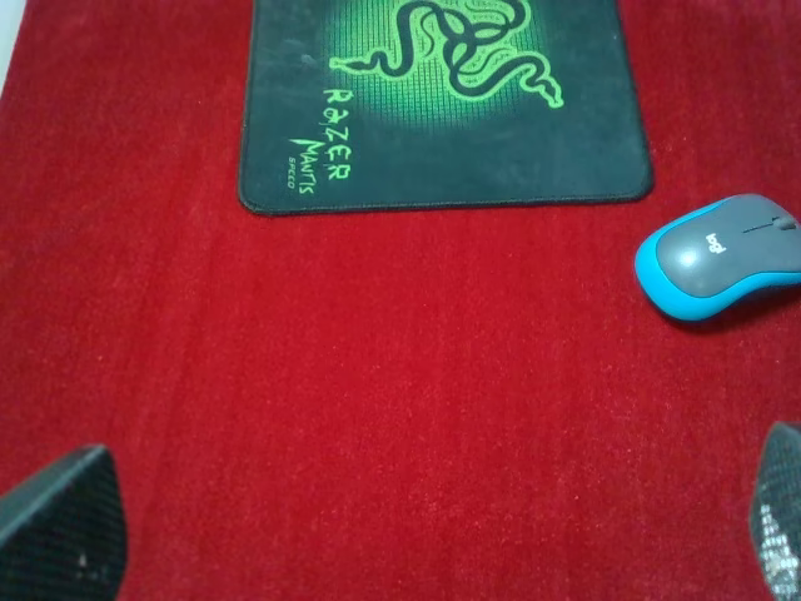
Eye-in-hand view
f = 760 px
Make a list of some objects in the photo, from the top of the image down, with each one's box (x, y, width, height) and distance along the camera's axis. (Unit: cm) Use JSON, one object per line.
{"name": "black green mouse pad", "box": [239, 0, 413, 214], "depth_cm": 48.1}
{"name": "blue gray computer mouse", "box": [635, 194, 166, 127], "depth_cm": 38.9}

